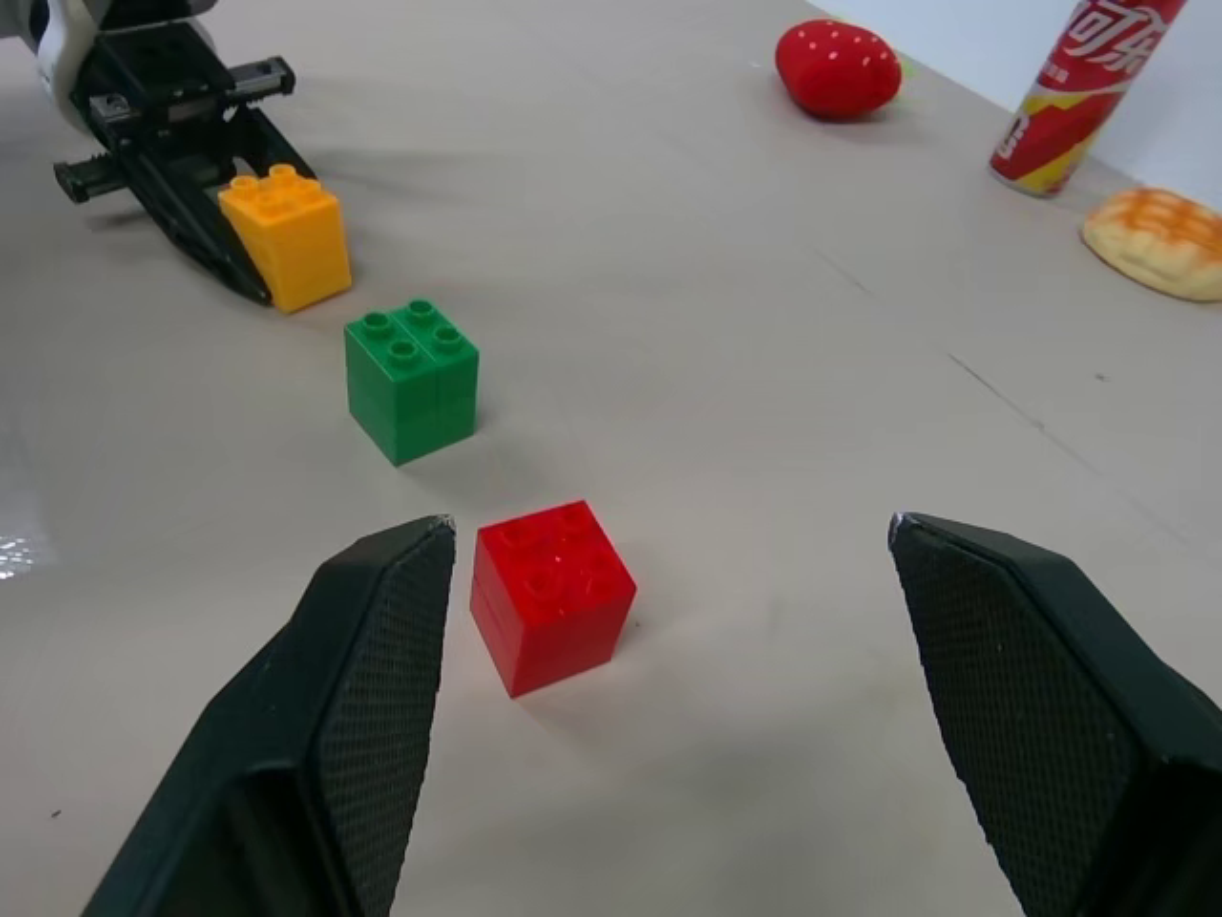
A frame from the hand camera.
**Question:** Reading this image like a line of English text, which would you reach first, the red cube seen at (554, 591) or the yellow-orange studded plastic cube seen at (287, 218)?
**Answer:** The yellow-orange studded plastic cube.

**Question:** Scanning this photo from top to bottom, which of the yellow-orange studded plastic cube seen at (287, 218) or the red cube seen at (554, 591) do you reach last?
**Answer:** The red cube.

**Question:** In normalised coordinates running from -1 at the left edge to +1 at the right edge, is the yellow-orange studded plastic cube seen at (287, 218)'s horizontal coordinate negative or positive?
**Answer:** Negative.

